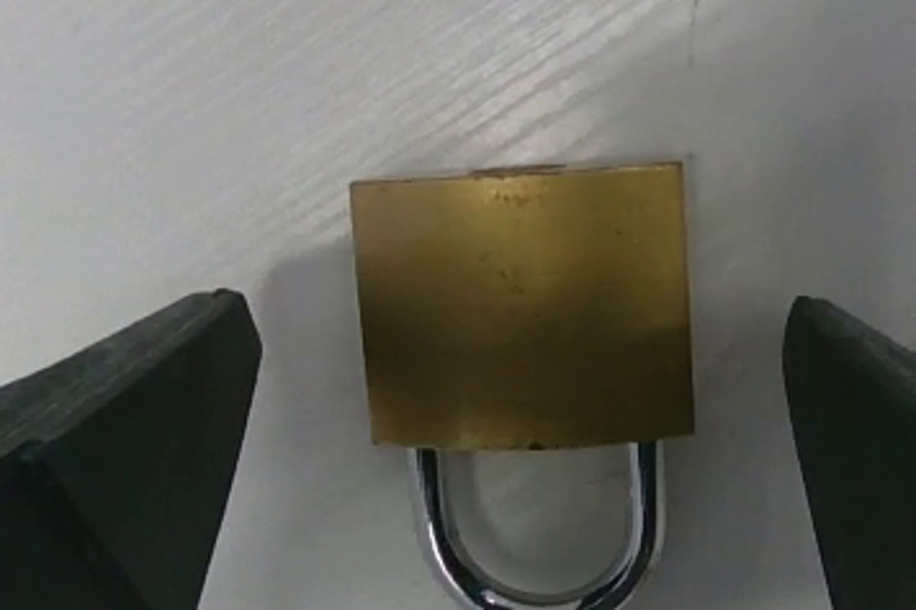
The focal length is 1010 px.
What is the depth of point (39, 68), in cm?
16.4
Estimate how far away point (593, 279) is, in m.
0.143
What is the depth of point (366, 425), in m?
0.163
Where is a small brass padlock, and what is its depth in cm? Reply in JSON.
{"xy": [521, 289], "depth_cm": 14.4}
